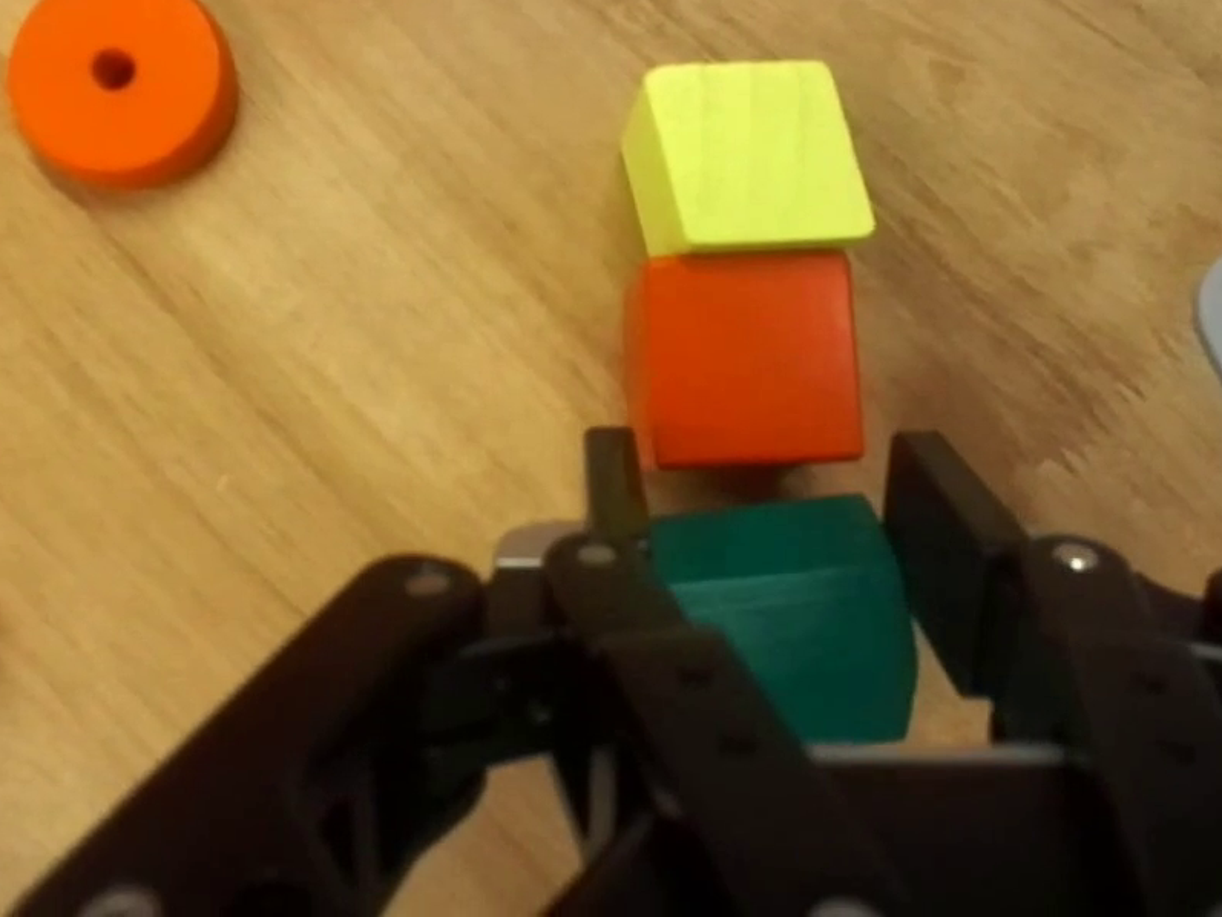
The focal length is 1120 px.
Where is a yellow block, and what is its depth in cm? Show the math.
Pixel: (759, 157)
Opposite edges: (742, 62), (750, 250)
Span in pixels = √((750 - 742)² + (250 - 62)²) = 188 px
Real span ≈ 2.9 cm
Distance = focal length × real span / span in pixels = 1120 × 2.9 / 188 = 17.3 cm
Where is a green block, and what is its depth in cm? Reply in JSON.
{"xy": [801, 626], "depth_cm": 15.8}
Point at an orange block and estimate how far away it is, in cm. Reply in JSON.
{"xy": [748, 358], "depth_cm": 17.1}
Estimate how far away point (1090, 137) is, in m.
0.208
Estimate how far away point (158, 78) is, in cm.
19.0
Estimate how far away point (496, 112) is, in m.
0.202
